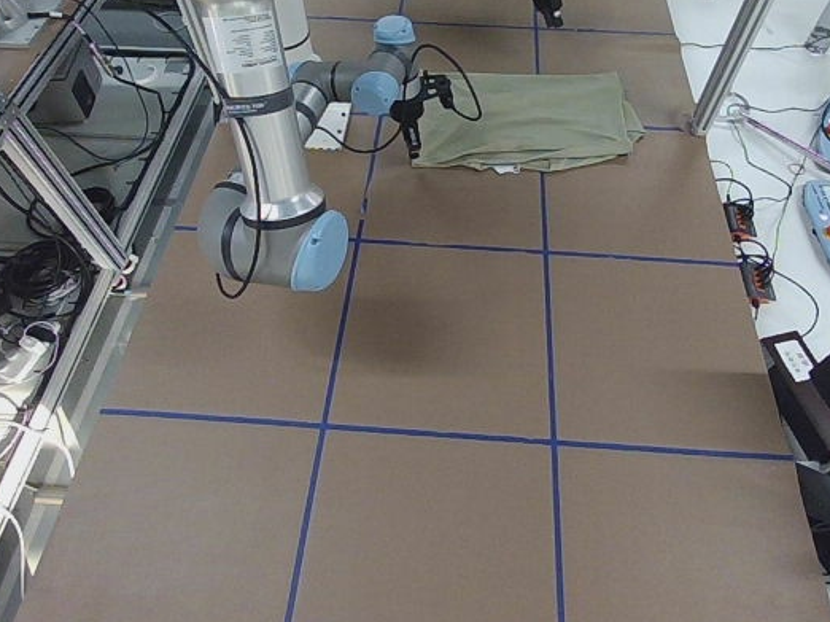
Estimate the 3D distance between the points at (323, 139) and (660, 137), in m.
0.820
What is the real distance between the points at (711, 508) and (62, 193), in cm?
190.1
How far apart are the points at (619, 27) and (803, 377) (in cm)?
109.1
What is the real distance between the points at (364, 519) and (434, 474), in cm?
13.1
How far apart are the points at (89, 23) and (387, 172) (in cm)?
119.8
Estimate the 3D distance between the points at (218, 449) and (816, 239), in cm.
136.3
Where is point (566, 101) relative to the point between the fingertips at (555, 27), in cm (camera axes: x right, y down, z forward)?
3.4, 17.5, 2.9
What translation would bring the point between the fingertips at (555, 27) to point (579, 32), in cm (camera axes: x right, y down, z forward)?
11.2, -7.2, 21.5
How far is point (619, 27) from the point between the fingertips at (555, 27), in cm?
34.4
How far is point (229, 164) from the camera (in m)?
1.373
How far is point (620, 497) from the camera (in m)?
0.953
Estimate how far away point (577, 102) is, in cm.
149.3
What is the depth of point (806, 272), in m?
1.334
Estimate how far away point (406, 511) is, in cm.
94.0
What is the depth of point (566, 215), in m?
1.292
